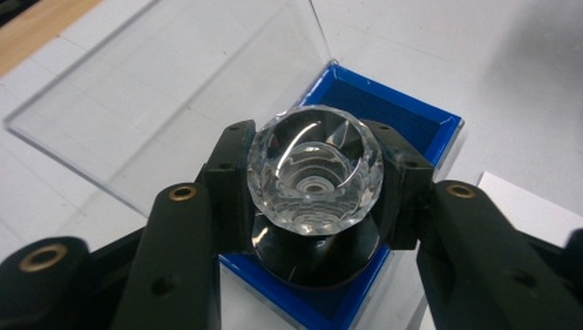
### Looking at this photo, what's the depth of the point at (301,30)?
22.6 cm.

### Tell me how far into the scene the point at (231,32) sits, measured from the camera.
23.2 cm.

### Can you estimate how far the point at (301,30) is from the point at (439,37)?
9.9 cm.

